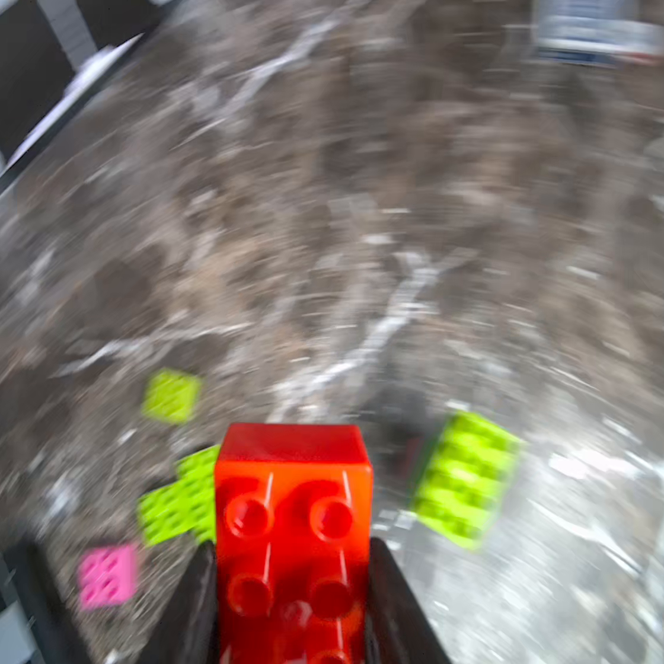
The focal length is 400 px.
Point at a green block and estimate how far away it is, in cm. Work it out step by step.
Position in the image: (468, 471)
Endpoints: (441, 533), (491, 423)
Span in pixels = √((491 - 441)² + (533 - 423)²) = 121 px
Actual span ≈ 6.4 cm
Depth = focal length · actual span / span in pixels = 400 · 6.4 / 121 = 21.2 cm
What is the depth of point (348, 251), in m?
0.349
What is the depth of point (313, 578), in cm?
7.9
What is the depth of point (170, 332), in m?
0.341
